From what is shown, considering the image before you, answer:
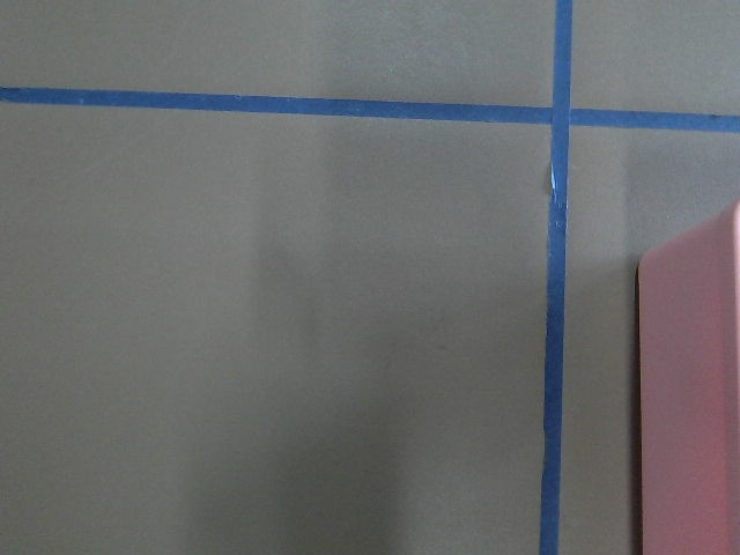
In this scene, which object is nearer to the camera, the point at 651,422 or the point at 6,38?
the point at 651,422

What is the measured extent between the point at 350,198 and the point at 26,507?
0.25 m

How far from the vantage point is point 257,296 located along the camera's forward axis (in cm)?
30.5

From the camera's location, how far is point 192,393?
301 millimetres

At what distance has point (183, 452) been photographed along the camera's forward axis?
29.8 centimetres

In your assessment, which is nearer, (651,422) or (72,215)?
(651,422)

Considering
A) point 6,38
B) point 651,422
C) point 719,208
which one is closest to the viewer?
point 651,422

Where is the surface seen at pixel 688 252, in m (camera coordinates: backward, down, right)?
(-0.241, -0.010, 0.143)

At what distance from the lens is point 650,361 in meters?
0.28

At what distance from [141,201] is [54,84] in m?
0.09

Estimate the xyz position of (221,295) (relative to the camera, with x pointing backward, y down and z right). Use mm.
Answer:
(-306, 11, -86)

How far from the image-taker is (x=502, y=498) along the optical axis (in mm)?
290

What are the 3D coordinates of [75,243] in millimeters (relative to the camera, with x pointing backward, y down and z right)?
(-312, -19, -173)

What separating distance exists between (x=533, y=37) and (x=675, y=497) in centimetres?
25.6

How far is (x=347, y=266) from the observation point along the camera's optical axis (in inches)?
12.01

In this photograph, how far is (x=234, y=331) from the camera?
0.30 metres

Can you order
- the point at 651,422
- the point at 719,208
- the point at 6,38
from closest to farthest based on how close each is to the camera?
the point at 651,422, the point at 719,208, the point at 6,38

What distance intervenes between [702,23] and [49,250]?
0.40 m

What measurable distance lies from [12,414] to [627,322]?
0.35 meters

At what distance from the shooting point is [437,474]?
292 millimetres

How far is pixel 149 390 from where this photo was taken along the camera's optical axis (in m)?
0.30

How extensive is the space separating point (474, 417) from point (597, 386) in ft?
0.23

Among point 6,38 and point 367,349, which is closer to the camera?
point 367,349
